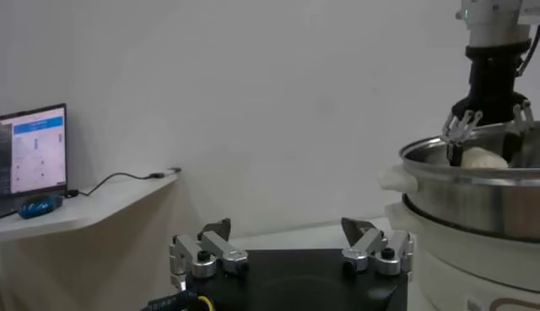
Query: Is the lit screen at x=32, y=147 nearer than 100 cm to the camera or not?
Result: Yes
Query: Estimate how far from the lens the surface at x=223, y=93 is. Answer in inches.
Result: 28.0 in
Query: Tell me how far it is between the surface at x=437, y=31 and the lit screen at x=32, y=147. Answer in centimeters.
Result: 106.6 cm
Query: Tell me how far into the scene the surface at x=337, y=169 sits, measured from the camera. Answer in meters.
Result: 0.718 m
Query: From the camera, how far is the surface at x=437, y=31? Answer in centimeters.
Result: 63.9 cm
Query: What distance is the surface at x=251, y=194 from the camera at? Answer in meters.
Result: 0.752 m
